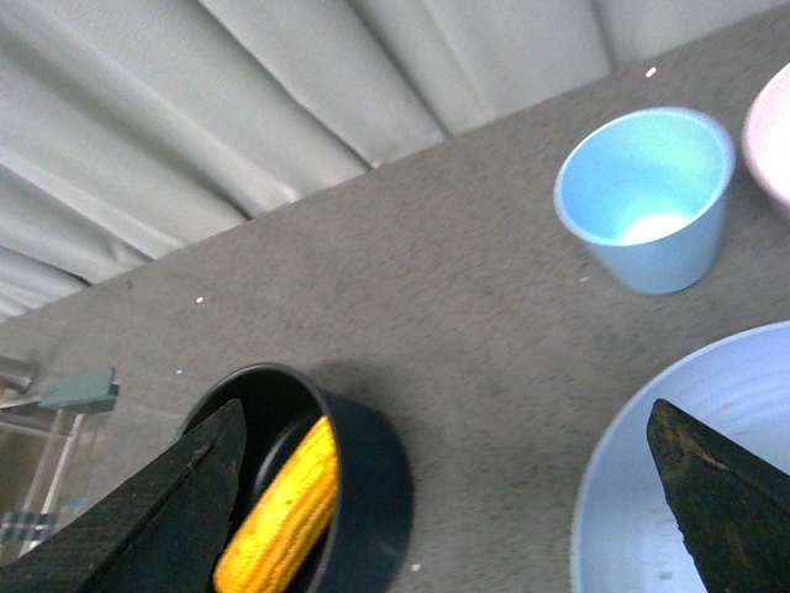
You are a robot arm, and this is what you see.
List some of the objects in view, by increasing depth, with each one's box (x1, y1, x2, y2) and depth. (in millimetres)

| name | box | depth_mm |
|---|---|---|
| blue plastic cup | [554, 107, 734, 294] | 278 |
| yellow corn cob | [214, 416, 337, 593] | 323 |
| white curtain | [0, 0, 783, 320] | 487 |

